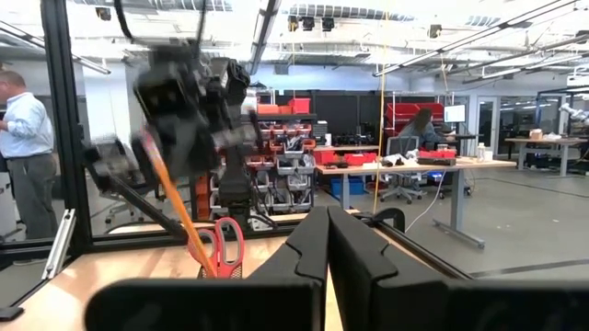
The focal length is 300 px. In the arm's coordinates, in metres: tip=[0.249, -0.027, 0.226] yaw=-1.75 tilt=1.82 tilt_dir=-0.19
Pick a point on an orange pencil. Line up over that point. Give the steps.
Orange pencil: pixel (150, 146)
Where the gripper would land: below the picture
Gap right in the picture ≈ -0.148 m
Gap up in the picture ≈ 0.177 m
Picture right, in the arm's axes = (cos(yaw), sin(yaw)) = (cos(-1.75), sin(-1.75)) = (-0.178, -0.984)
Picture up, in the arm's axes = (-sin(yaw), cos(yaw)) = (0.984, -0.178)
Move = gap right · picture right + gap up · picture up = -0.148 · (-0.178, -0.984) + 0.177 · (0.984, -0.178) = (0.201, 0.114) m
New position = tip + move = (0.249, -0.027) + (0.201, 0.114) = (0.450, 0.087) m
Length of the move = √(0.201² + 0.114²) = 0.231 m
Lined up before moving (within 0.02 m)? 0.231 ≥ 0.02, so no
